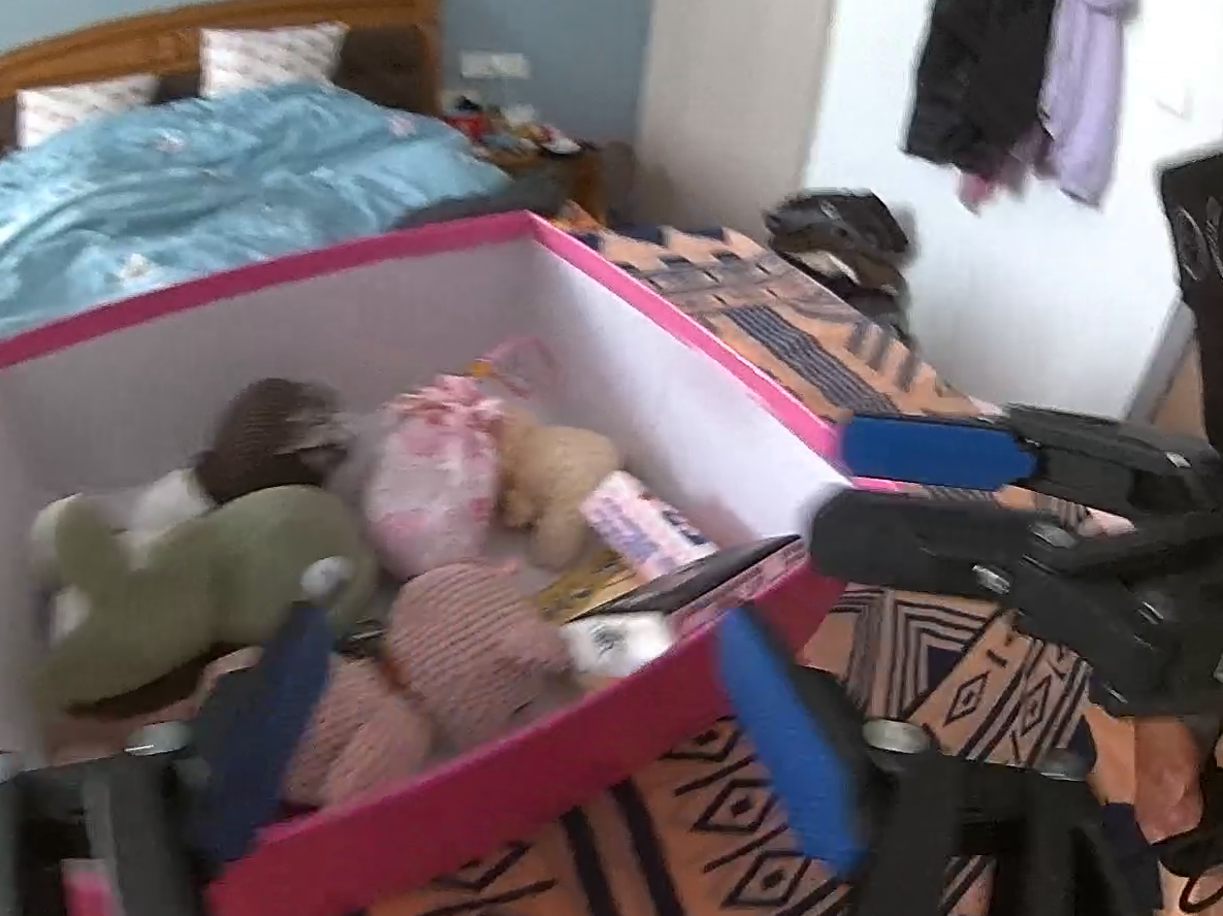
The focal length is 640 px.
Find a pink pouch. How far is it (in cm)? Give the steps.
Location: (428, 500)
Endpoints: (376, 464), (498, 492)
Size in pixels = √((498 − 376)² + (492 − 464)²) = 125 px
Physical size ≈ 5.1 cm
Depth = focal length × physical size ÷ size in pixels = 640 × 5.1 ÷ 125 = 26.1 cm
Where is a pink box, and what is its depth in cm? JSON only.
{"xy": [107, 398], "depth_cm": 25.3}
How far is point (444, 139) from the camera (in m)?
1.35
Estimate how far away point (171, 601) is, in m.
0.17
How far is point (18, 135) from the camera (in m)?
1.24
